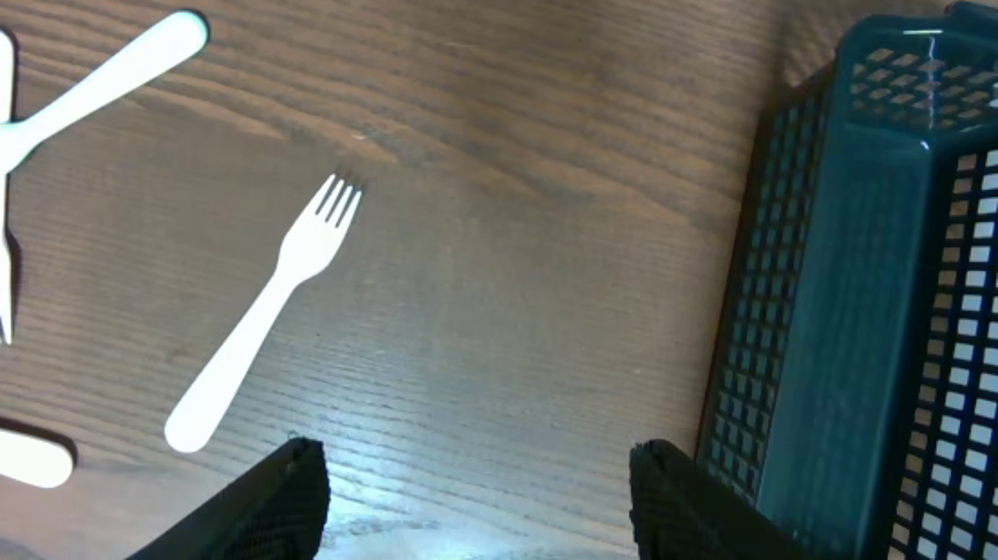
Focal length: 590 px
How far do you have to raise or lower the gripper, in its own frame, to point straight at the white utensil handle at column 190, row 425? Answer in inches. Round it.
Down: 5 in.
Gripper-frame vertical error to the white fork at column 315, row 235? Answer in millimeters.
Down: 49 mm.
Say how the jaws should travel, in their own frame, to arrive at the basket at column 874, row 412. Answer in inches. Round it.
Right: 9 in / down: 6 in / forward: 7 in.
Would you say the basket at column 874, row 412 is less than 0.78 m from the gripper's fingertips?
Yes.
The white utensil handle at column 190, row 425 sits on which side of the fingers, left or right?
Left.
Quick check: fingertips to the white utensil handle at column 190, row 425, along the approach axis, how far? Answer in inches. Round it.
6 in.
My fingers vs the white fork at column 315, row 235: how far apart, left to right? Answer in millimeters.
Left: 80 mm.
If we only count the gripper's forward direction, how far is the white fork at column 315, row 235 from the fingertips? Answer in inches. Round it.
8 in.
